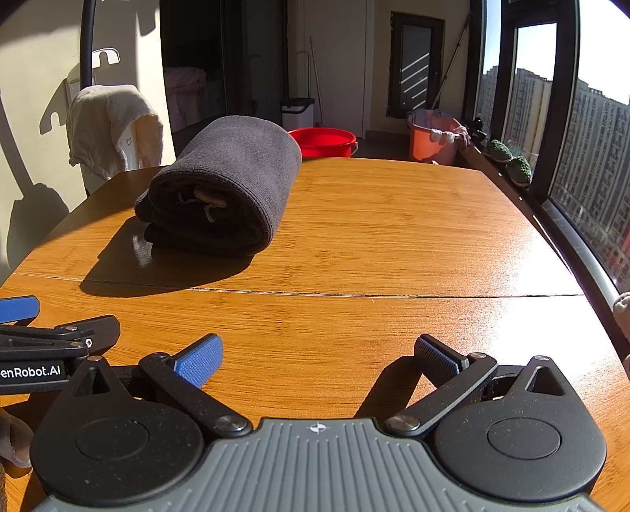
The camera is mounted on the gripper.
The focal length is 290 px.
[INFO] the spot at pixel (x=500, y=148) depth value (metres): 1.35
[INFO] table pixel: (x=394, y=244)
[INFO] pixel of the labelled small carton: not in the image
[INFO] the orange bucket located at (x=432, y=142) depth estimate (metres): 1.68
